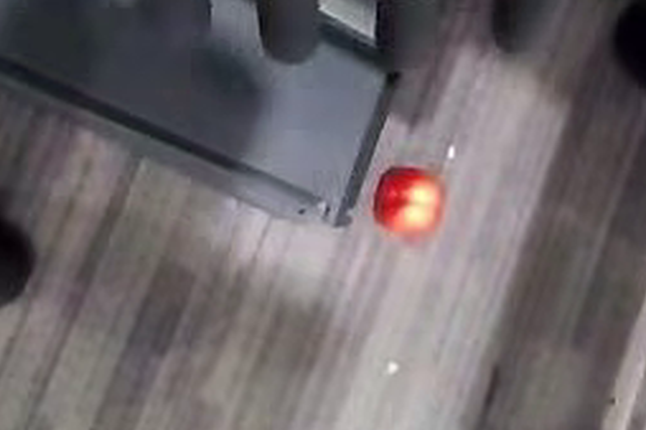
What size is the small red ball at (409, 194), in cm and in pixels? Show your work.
Real size: about 6.3 cm
Opposite edges: (409, 166), (409, 240)
Apparent size = 240 - 166 = 74 px
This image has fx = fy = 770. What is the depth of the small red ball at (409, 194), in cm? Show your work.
Depth = focal length * real size / apparent size = 770 * 6.3 / 74 = 65.6 cm
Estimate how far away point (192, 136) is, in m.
0.474
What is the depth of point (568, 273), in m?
0.795
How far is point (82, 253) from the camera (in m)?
0.591
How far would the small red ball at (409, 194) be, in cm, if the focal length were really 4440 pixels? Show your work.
Depth = focal length * real size / apparent size = 4440 * 6.3 / 74 = 378.0 cm
